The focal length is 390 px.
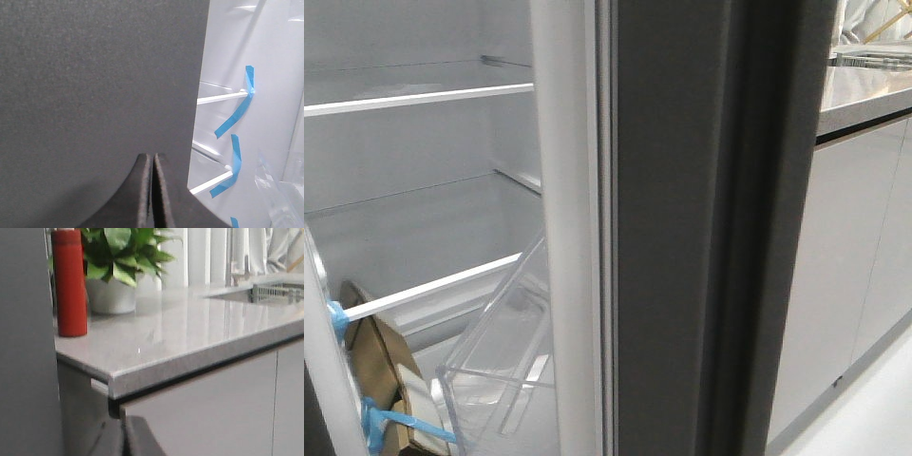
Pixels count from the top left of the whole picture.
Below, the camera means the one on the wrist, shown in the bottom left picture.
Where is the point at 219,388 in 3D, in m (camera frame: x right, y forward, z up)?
(0.150, 0.880, -0.103)

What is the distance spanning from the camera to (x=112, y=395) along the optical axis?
0.692 meters

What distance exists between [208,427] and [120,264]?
499mm

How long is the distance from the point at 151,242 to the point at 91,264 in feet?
0.665

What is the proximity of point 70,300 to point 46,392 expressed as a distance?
334 mm

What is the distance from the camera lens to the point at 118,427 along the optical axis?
0.346ft

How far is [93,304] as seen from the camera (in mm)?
1193

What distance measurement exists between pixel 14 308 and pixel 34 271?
0.201ft

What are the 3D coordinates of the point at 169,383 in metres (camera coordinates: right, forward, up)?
(0.036, 0.801, -0.085)

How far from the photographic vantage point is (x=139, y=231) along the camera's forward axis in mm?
1111

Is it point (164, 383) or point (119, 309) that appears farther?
point (119, 309)

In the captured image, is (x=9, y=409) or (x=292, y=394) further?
(x=292, y=394)

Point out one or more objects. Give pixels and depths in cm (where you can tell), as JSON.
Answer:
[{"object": "sink tap", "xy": [229, 244]}, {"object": "red bottle", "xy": [68, 282], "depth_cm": 88.0}, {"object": "plant", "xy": [115, 238], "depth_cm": 103.6}, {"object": "grey counter", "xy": [209, 333]}]

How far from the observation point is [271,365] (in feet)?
3.336

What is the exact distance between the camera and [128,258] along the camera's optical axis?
1075mm

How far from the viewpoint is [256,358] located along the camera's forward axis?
967 mm

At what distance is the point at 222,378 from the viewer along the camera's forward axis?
2.877ft

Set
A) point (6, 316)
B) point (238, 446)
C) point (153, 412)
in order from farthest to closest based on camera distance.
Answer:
point (238, 446), point (153, 412), point (6, 316)
